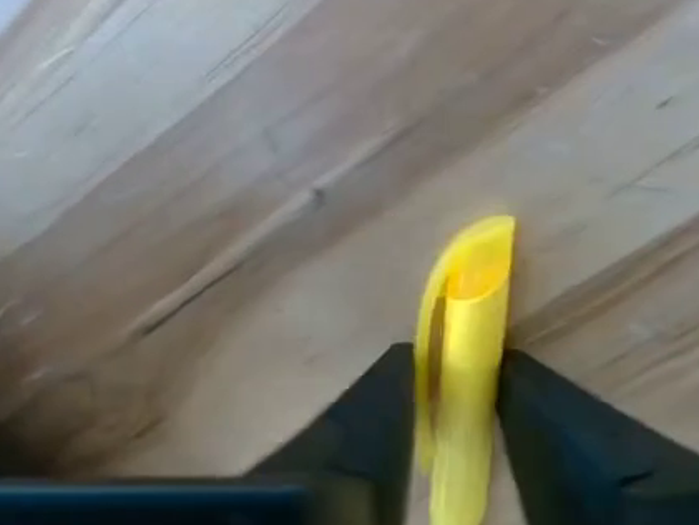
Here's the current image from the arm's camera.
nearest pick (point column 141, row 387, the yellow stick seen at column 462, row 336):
The yellow stick seen at column 462, row 336.
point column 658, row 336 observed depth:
80 millimetres.
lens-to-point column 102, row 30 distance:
89 millimetres.
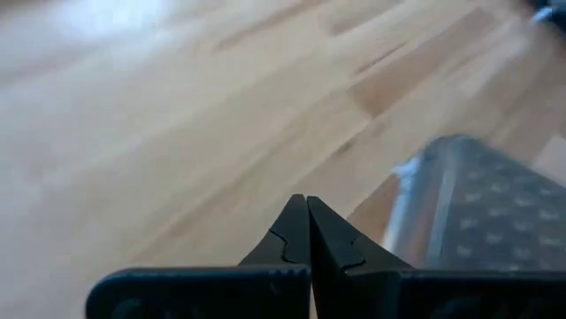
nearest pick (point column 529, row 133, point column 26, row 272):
Point column 26, row 272.
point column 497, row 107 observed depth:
292 millimetres.
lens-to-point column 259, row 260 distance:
61 millimetres.
